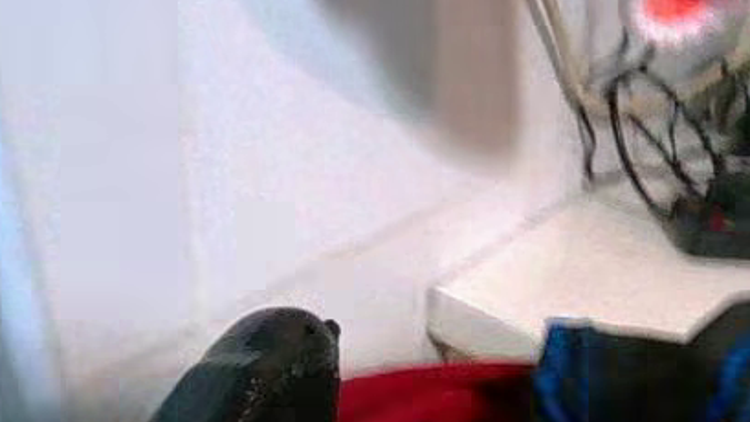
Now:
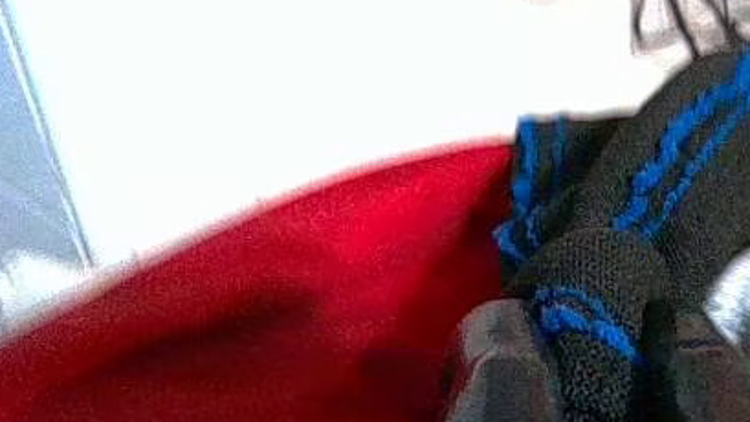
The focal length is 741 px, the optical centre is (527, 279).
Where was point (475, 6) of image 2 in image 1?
[433, 167]
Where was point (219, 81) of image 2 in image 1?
[178, 260]
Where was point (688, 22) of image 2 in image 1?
[635, 164]
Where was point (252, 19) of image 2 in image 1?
[214, 201]
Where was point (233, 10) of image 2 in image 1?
[197, 195]
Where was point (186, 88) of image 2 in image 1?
[145, 270]
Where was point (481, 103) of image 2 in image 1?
[437, 252]
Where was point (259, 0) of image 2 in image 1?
[223, 184]
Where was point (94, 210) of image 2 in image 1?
[43, 390]
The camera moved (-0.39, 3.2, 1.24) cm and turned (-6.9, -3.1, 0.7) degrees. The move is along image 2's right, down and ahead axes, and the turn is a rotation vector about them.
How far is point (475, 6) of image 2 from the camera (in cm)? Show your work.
In image 1: (433, 167)
Lens distortion: small
Without the rotation = (433, 167) rotated by (6.9, 3.1, -0.7) degrees = (470, 75)
Parallax in y = 75 - 6 = 69 px
Pixels from centre = 75 - 279 = -204 px
Depth = (focal length × move down - pixels from centre × move ahead) / parallax = (741 × 3.2 - (-204) × 1.24) / 69 = (2371.2 - (-252.96)) / 69 = 2624.16 / 69 = 38.0 cm
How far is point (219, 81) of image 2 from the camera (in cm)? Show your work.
In image 1: (178, 260)
Lens distortion: small
Without the rotation = (178, 260) rotated by (6.9, 3.1, -0.7) degrees = (222, 175)
Parallax in y = 175 - 81 = 94 px
Pixels from centre = 175 - 279 = -104 px
Depth = (focal length × move down - pixels from centre × move ahead) / parallax = (741 × 3.2 - (-104) × 1.24) / 94 = (2371.2 - (-128.96)) / 94 = 2500.16 / 94 = 26.6 cm
